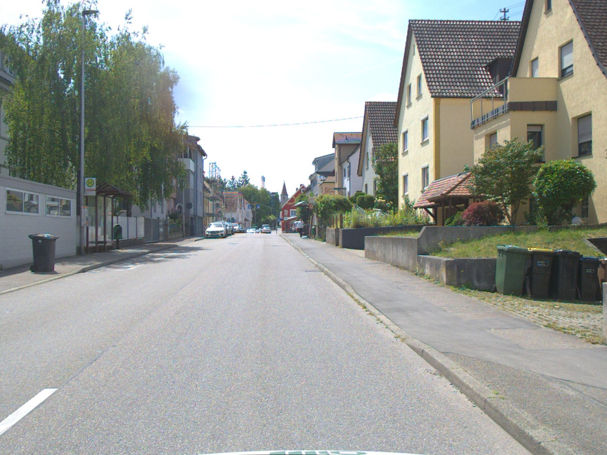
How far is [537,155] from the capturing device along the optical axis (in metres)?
21.2

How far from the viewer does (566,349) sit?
22.2ft

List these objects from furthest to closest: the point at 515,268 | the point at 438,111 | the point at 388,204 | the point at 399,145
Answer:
the point at 399,145, the point at 388,204, the point at 438,111, the point at 515,268

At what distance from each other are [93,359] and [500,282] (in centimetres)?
999

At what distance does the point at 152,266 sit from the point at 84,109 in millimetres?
9484

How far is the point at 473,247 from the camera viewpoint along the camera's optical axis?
50.2ft

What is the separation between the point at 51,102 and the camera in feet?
82.5

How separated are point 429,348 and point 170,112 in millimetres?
34249

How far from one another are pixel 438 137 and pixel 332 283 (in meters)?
22.2

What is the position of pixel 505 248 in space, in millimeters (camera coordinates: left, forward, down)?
(-4549, 13939, 449)

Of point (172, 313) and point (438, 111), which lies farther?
point (438, 111)

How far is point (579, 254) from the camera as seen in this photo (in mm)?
13966

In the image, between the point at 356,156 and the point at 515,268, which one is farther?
the point at 356,156

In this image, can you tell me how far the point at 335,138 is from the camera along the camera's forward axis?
72.2m

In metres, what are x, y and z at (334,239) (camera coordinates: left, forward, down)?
(-1.79, 35.31, 0.63)

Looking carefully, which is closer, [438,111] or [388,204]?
[438,111]

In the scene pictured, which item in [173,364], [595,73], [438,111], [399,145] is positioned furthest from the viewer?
[399,145]

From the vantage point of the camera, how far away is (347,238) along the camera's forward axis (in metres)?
32.1

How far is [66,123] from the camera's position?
26074 millimetres

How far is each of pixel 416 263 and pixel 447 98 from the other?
20.9 metres

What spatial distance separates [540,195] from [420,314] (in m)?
11.9

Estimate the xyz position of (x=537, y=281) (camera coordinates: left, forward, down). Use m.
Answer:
(-5.25, 13.91, 1.15)

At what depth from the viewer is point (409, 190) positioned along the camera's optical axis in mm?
40845
